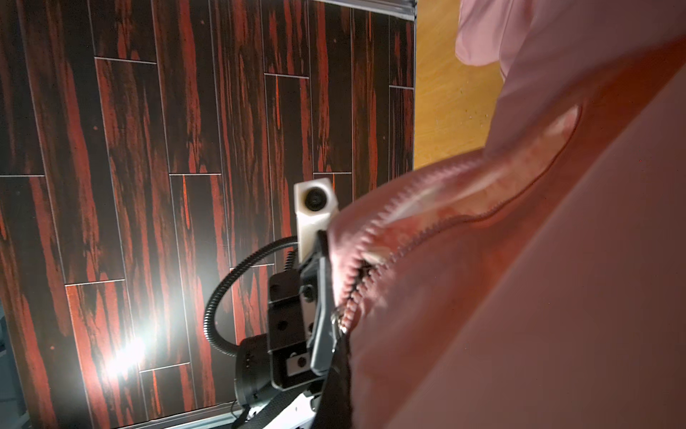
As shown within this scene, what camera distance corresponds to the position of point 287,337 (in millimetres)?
160

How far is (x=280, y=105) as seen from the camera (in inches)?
23.97

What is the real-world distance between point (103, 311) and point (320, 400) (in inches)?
30.60

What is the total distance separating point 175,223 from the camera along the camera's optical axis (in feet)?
1.899

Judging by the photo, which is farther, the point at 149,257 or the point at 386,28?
the point at 386,28

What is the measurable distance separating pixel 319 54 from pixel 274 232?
1.486ft

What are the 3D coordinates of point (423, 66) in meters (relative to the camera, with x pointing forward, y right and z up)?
(0.581, 0.181, 0.330)

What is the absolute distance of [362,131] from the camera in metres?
0.676

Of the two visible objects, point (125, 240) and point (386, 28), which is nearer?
point (125, 240)

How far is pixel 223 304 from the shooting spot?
2.064ft

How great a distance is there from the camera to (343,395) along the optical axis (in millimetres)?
64

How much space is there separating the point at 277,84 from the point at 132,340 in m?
0.690

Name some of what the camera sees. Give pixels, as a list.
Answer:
- zipper teeth [371,226]
- small metal ring [336,320]

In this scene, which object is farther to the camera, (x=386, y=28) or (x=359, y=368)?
(x=386, y=28)

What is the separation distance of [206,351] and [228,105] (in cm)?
59.7

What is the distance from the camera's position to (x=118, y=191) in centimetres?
54.1

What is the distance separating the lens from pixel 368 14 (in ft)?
2.108

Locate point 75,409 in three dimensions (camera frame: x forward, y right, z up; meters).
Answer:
(0.573, -0.654, -0.442)
